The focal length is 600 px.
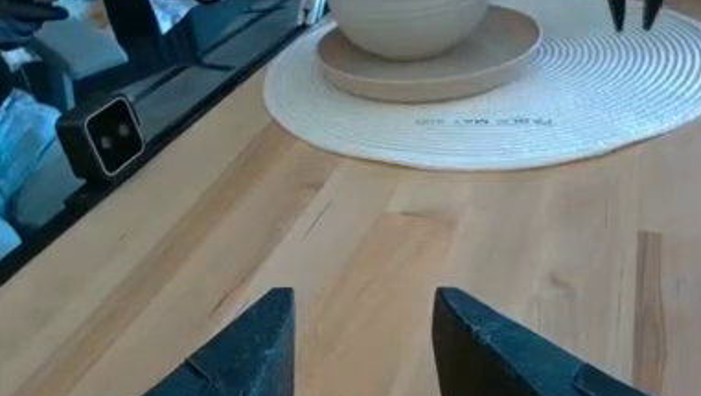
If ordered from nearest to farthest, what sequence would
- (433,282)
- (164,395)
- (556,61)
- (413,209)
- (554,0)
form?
1. (164,395)
2. (433,282)
3. (413,209)
4. (556,61)
5. (554,0)

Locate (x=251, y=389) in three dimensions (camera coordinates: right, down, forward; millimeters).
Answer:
(-11, 22, 67)

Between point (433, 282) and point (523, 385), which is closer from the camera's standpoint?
point (523, 385)

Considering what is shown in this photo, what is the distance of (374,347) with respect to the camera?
25.8cm

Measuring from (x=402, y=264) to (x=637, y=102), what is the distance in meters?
0.23

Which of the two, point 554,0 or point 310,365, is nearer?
point 310,365

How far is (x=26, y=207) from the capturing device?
0.41 meters

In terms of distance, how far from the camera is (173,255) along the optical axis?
0.33m

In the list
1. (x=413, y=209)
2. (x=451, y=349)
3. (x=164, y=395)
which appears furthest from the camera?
(x=413, y=209)

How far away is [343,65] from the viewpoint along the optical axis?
0.51 meters

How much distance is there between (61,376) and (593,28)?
1.648 feet

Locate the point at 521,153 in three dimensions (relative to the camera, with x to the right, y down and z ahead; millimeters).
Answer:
(105, -27, 377)

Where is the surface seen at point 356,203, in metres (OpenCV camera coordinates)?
(0.003, 0.003, 0.353)

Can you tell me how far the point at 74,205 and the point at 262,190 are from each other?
12.5 centimetres

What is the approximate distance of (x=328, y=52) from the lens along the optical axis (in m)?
0.54

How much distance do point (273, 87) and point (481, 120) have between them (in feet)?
0.63

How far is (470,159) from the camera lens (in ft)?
1.24

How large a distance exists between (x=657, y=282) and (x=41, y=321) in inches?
11.66

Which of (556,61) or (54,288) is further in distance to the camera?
(556,61)

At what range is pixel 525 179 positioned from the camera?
0.36m

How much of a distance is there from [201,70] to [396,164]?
27.2 cm

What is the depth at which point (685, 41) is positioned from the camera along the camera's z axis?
0.50 metres

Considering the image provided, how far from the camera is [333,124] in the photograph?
442mm
